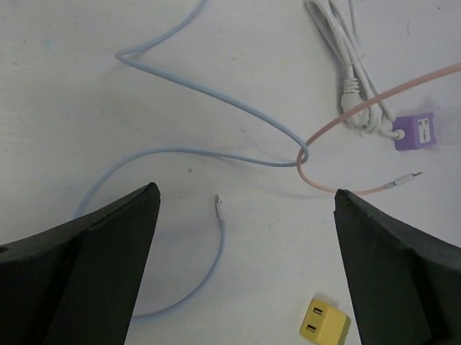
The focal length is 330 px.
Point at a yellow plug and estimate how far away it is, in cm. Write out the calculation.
Pixel: (326, 326)
Edge pixels: (304, 315), (346, 336)
Span in pixels = sqrt((346 - 304)^2 + (336 - 315)^2) = 47 px
Actual span ≈ 5.1 cm
Distance = focal length * actual span / span in pixels = 330 * 5.1 / 47 = 35.8 cm
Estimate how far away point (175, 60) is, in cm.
26.2
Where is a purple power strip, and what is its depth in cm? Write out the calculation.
Pixel: (417, 128)
Edge pixels: (412, 116), (415, 148)
Span in pixels = sqrt((415 - 412)^2 + (148 - 116)^2) = 32 px
Actual span ≈ 4.5 cm
Distance = focal length * actual span / span in pixels = 330 * 4.5 / 32 = 46.4 cm
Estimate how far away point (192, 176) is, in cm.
26.9
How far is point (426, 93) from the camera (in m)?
0.55
